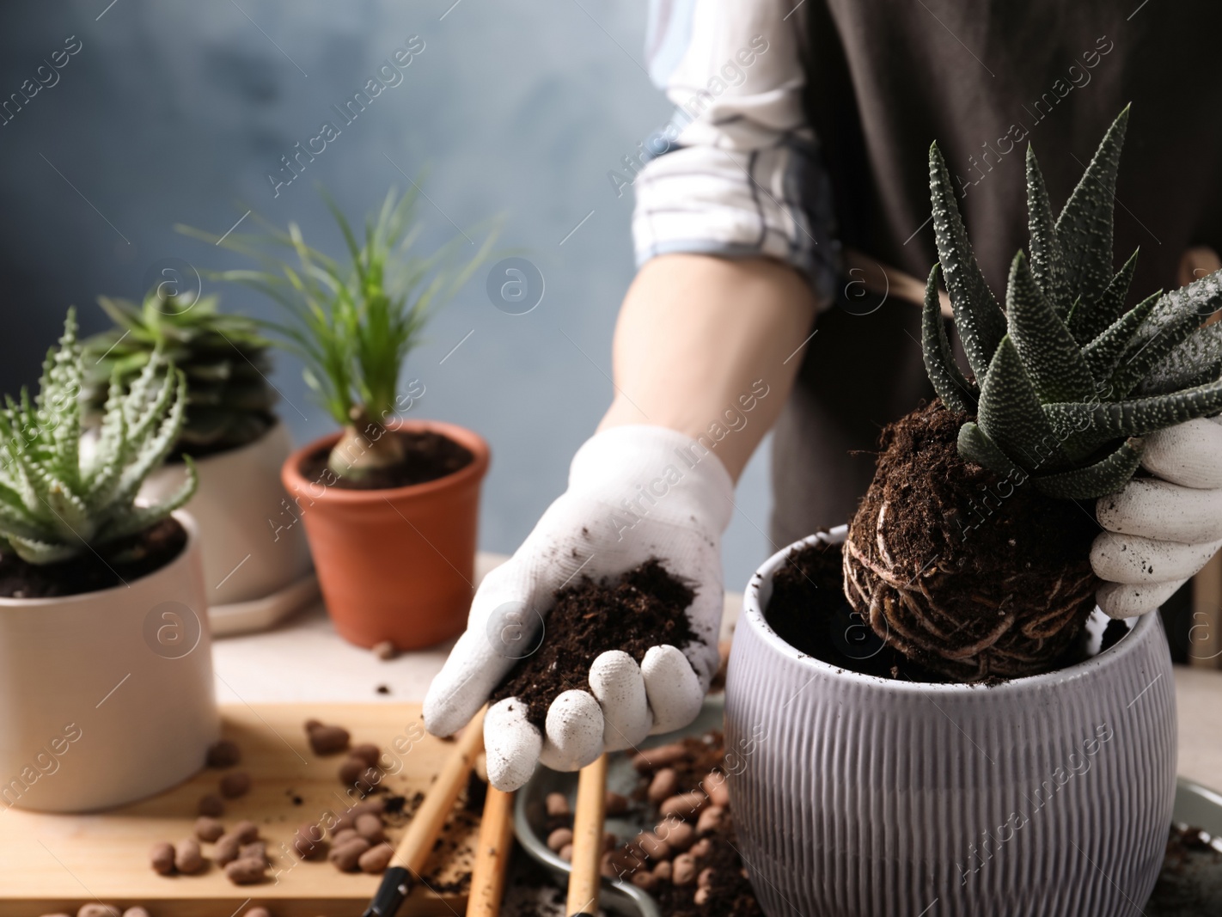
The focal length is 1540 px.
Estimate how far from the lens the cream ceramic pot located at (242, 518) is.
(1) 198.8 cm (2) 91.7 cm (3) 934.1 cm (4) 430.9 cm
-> (2)
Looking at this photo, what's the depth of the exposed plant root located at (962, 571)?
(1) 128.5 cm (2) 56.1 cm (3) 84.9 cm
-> (2)
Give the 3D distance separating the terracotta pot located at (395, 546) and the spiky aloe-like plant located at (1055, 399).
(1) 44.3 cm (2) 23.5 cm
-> (1)
